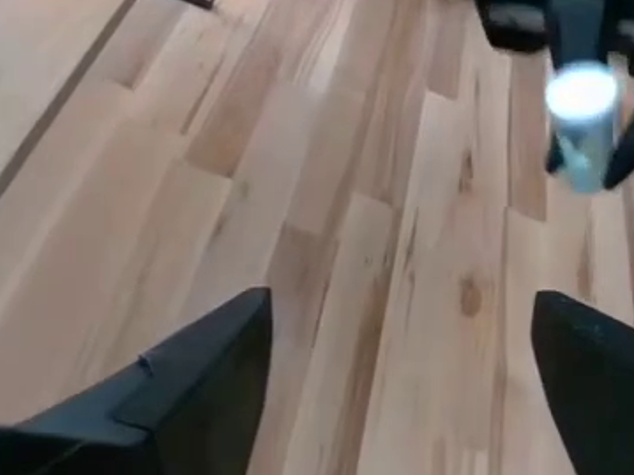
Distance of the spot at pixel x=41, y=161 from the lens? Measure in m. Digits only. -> 0.386
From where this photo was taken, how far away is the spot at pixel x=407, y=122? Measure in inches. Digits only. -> 19.7
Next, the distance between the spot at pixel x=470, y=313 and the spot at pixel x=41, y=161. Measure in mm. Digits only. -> 317
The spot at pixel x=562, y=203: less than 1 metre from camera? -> Yes
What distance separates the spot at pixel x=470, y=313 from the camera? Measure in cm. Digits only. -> 42.5
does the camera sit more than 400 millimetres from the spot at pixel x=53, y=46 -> No
